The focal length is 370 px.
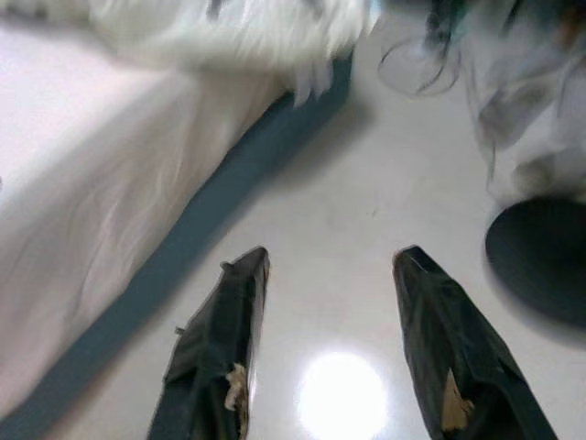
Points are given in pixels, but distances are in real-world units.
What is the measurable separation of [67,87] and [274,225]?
1.618ft

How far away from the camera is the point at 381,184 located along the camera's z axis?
2.978ft

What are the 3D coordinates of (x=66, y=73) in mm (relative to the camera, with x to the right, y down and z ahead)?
(-327, -207, 535)

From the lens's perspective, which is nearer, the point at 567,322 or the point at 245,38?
the point at 245,38

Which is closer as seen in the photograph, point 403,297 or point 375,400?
point 403,297

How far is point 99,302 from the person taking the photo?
63.4cm

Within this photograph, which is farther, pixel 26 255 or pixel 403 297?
pixel 26 255

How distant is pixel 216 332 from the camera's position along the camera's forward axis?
0.228 feet

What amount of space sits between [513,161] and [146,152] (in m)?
0.83

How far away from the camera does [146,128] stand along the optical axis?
56.7 cm

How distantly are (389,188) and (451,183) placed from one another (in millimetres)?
150

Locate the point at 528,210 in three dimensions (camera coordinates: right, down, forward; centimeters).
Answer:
(53.6, -1.7, 84.4)

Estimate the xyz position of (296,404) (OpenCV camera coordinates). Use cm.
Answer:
(0.6, 35.6, 70.9)

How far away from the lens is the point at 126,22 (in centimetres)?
50.8

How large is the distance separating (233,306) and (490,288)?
2.781 ft

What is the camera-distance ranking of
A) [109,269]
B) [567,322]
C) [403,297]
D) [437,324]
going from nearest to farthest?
[437,324]
[403,297]
[109,269]
[567,322]

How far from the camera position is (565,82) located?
973 mm

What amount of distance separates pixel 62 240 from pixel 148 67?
0.916ft

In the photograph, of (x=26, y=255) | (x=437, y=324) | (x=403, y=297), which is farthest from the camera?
(x=26, y=255)

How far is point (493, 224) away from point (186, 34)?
0.73m

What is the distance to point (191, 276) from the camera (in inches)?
33.16

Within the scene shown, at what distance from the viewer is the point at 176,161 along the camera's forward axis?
2.096ft

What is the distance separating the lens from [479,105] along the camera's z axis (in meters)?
1.00
